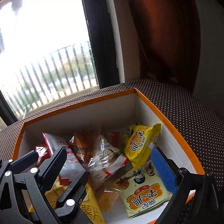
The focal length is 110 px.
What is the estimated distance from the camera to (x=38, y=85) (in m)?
0.527

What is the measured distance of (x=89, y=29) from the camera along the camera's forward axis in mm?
423

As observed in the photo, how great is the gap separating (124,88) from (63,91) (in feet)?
1.305

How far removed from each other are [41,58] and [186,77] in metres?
0.758

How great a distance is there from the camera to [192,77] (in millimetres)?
455

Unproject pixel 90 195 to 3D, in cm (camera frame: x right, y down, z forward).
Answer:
(-2.8, 11.1, 10.8)

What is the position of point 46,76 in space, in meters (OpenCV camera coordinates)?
(-0.388, -0.218, 0.521)

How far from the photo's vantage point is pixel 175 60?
33.8 centimetres

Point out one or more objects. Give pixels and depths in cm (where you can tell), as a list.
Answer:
- yellow packet (138,143): 17.6 cm
- pale wall (221,60)
- orange-rimmed white box (78,106): 21.2 cm
- balcony railing (48,68): 50.3 cm

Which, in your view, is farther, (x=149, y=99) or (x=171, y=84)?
(x=171, y=84)

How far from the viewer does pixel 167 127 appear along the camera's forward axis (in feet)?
0.490

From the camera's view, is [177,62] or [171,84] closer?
[177,62]

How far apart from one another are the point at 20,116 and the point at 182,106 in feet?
3.169

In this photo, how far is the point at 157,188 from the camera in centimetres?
13.3

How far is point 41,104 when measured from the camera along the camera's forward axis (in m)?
0.605

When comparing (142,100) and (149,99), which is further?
(149,99)

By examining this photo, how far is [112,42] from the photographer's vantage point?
46.4 centimetres

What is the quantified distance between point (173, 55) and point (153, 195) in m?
0.447
